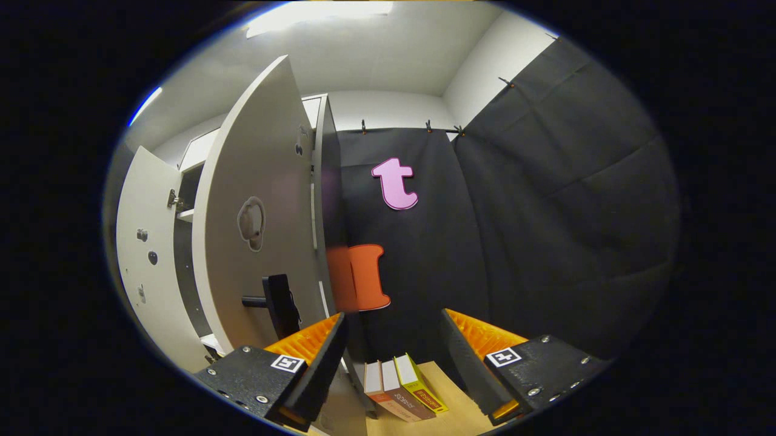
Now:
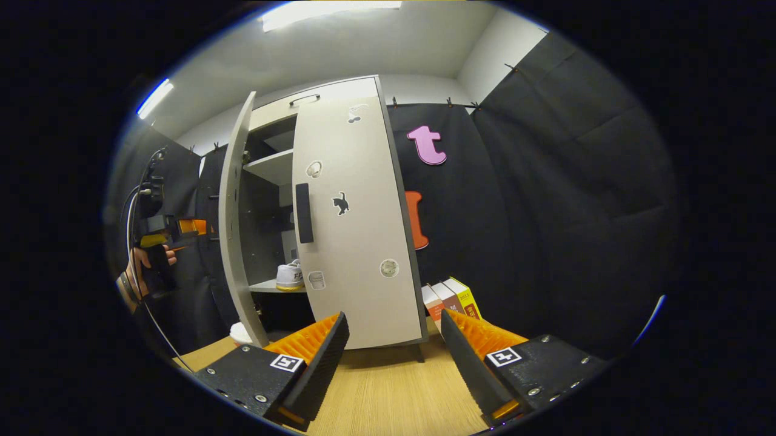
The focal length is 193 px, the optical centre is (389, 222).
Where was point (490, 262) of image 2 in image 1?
hidden
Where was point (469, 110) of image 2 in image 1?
[451, 136]
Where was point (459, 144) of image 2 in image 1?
[435, 182]
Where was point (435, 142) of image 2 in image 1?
[405, 179]
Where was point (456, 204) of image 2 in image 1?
[424, 259]
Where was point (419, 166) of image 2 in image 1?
[382, 212]
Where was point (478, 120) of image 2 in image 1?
[460, 149]
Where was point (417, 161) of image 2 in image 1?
[381, 206]
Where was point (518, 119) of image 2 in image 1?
[509, 150]
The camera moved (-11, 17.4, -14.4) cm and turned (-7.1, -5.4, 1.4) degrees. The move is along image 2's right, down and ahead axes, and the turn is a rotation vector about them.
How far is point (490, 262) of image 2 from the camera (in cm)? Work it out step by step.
Same point in image 1: hidden, so can't triangulate
Estimated depth ≈ 87.2 cm
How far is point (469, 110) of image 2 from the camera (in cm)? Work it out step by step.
Same point in image 1: (451, 136)
Lens distortion: too large to triangulate
Estimated depth ≈ 111.5 cm
